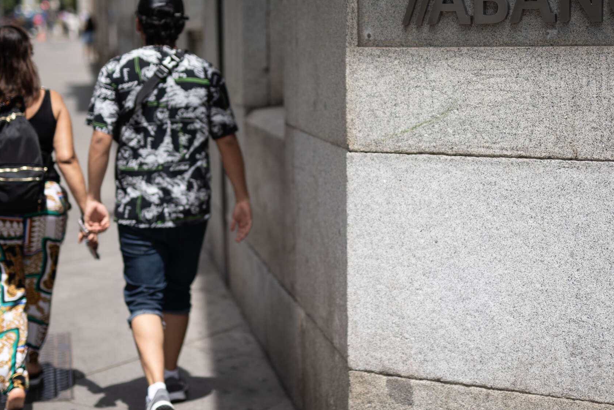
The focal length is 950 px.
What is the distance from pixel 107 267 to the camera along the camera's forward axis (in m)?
7.75

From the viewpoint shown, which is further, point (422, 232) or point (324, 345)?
point (324, 345)

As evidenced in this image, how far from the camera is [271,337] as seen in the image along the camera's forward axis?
17.8 feet

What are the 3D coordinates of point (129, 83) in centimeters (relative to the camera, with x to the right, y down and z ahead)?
(-81, -56, 434)

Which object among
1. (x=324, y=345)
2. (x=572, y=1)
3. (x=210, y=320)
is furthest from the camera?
(x=210, y=320)

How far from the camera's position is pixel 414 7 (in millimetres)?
3318

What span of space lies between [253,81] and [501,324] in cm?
334

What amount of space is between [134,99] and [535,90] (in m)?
1.91

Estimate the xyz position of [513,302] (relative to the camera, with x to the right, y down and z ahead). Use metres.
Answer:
(0.72, 0.34, 3.34)

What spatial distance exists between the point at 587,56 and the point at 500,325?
967 mm

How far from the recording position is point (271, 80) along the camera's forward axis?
6322 mm

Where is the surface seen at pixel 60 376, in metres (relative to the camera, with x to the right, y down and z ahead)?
(-1.37, 0.95, 5.23)

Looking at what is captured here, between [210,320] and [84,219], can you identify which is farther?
[210,320]

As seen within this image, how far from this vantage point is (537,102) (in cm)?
322

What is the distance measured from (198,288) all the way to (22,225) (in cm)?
284

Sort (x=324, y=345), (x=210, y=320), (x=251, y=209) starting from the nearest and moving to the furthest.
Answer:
(x=324, y=345) → (x=251, y=209) → (x=210, y=320)

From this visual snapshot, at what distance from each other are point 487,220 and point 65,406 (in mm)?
2563

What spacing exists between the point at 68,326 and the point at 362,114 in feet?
11.3

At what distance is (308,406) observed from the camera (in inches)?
176

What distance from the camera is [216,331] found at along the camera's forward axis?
6.13 meters

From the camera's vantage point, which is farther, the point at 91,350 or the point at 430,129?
the point at 91,350

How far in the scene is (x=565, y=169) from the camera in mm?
3202

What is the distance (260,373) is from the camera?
210 inches
